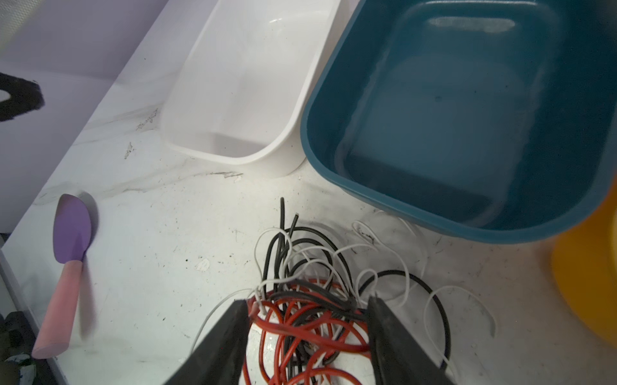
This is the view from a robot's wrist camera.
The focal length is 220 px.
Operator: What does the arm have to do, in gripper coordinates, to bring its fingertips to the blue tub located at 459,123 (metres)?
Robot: The TCP reaches the blue tub located at 459,123 after a tool-frame translation of 0.136 m to the right, 0.049 m up and 0.126 m forward.
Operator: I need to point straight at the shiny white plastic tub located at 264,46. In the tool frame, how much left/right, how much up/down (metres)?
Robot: The gripper should go 0.052 m to the left and 0.116 m up.
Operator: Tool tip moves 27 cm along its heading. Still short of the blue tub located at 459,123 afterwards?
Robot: No
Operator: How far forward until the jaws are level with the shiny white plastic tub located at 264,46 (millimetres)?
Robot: Approx. 293 mm.
